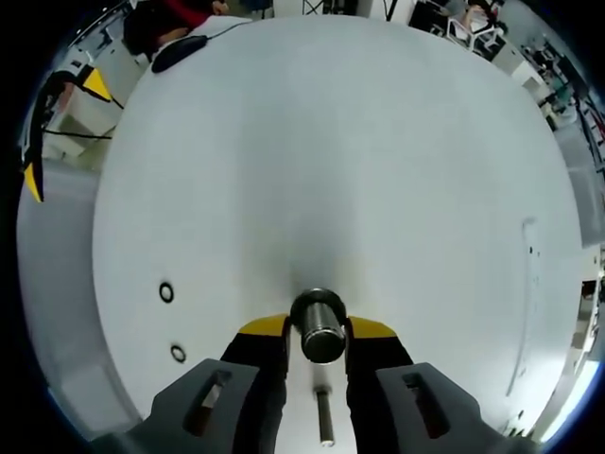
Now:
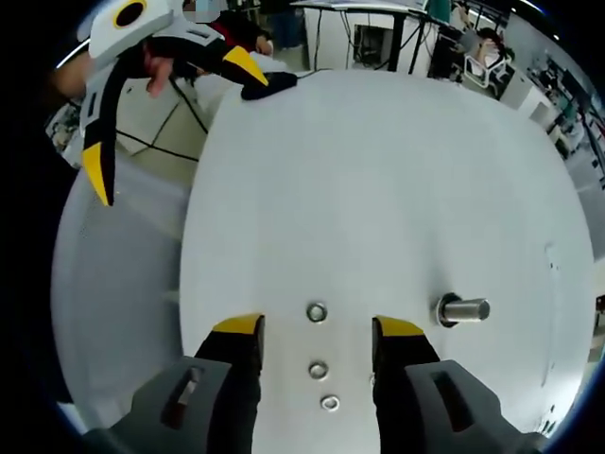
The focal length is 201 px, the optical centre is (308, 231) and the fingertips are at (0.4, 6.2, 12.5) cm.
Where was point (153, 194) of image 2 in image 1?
[72, 191]
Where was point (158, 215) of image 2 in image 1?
[77, 209]
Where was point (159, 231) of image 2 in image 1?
[79, 223]
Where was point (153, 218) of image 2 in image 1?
[73, 213]
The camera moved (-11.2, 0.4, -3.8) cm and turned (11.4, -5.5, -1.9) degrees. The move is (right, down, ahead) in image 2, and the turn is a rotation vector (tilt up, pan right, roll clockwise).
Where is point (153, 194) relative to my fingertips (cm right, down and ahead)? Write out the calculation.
Match in image 1: (72, 191)
Lens distortion: too large to triangulate
Depth ≈ 19.5 cm
Right of the camera ≈ -19.6 cm
Down from the camera ≈ -4.7 cm
From the fingertips = (right, down, depth) - fingertips = (-19.6, -4.7, 19.5) - (0.4, 6.2, 12.5) = (-20.0, -10.9, 7.0) cm
Between the fingers? no
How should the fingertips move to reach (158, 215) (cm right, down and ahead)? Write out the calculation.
Match in image 1: (77, 209)
Lens distortion: too large to triangulate
Depth ≈ 20.1 cm
Right of the camera ≈ -18.9 cm
Down from the camera ≈ -2.1 cm
From the fingertips = (right, down, depth) - fingertips = (-18.9, -2.1, 20.1) - (0.4, 6.2, 12.5) = (-19.3, -8.3, 7.6) cm
Between the fingers? no
